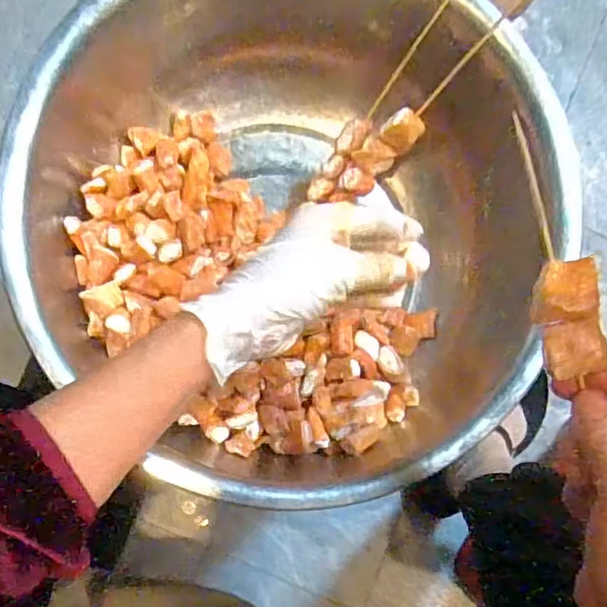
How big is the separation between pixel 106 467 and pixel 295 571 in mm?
488

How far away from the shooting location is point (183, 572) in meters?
0.661

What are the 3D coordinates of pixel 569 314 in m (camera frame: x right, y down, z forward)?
(0.119, 0.010, 0.289)

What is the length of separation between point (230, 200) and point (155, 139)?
0.259 feet

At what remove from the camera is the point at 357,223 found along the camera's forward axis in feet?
1.256

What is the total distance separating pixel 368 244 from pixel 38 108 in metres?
0.235

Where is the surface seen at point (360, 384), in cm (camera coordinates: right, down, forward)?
(4.3, 7.3, 48.8)

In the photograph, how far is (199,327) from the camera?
31.0cm

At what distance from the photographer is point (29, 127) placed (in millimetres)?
403

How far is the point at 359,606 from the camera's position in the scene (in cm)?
68.6

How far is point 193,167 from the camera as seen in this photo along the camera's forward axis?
1.667 ft

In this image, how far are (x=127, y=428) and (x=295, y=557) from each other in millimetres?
483

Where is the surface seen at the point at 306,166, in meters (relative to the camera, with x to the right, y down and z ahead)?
(-0.003, -0.111, 0.559)

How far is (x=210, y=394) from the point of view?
0.444 meters

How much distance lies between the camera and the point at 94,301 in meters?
0.446

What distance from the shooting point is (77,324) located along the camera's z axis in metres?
0.450

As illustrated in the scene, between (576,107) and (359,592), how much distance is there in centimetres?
72.3

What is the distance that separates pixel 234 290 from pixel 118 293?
0.164 metres
